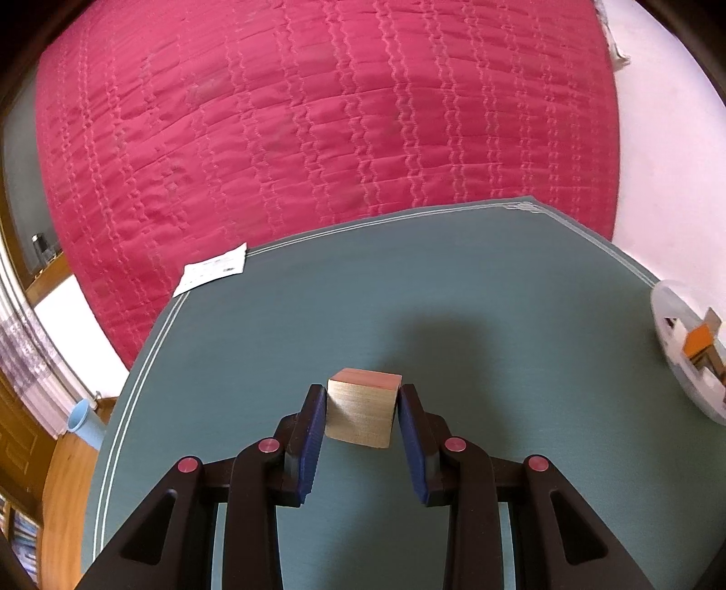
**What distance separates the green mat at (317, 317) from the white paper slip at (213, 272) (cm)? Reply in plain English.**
About 28.2 centimetres.

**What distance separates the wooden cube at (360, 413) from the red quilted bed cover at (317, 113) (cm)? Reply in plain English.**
About 53.5 centimetres.

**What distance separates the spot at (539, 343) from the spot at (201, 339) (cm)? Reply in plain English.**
About 37.6 centimetres.

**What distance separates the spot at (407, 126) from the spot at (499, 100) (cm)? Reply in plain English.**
About 24.0 centimetres.

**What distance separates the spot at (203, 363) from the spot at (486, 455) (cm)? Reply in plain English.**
About 29.8 centimetres.

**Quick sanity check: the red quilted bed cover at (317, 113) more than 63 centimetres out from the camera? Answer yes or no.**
no

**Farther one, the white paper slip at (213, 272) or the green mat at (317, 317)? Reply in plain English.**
It's the white paper slip.

